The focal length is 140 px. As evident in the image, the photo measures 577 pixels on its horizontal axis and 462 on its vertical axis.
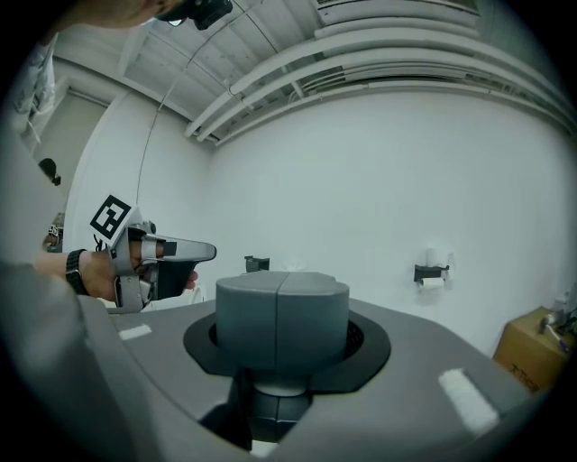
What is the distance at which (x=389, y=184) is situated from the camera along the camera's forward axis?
68.8cm

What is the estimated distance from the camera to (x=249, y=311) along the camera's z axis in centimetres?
5.5

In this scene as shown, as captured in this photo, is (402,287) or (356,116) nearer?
(402,287)

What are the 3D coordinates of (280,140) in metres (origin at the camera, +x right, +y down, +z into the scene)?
(-0.074, -0.787, 1.113)

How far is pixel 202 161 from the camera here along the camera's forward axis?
5.189 feet

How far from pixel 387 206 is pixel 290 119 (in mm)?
1135

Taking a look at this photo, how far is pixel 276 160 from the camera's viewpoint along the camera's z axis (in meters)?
1.104

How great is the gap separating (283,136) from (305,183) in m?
0.557

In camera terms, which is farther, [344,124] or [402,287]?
[344,124]

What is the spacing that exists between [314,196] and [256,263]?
626 millimetres

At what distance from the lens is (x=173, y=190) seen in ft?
4.217

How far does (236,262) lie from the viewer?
118.0 cm

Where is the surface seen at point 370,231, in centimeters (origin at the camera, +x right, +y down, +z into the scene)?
(47.5, 2.7, 71.8)

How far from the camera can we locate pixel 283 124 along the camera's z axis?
113.2 cm

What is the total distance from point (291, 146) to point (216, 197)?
101.3 cm

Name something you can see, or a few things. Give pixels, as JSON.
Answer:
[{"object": "paper roll", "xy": [433, 283]}]

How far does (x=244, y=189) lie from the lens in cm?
124.3

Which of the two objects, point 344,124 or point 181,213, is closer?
point 344,124
